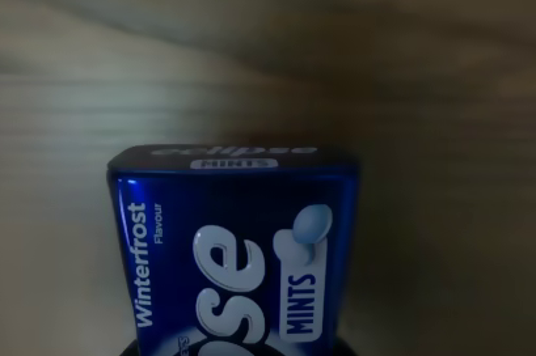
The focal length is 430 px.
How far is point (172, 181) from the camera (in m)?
0.06
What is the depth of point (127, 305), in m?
0.14
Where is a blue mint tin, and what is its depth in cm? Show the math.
Position in the image: (237, 297)
Edges: (131, 293), (342, 293)
Span in pixels = 342 - 131 = 211 px
True span ≈ 3.3 cm
Depth = focal length · true span / span in pixels = 430 · 3.3 / 211 = 6.7 cm
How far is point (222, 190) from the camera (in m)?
0.06
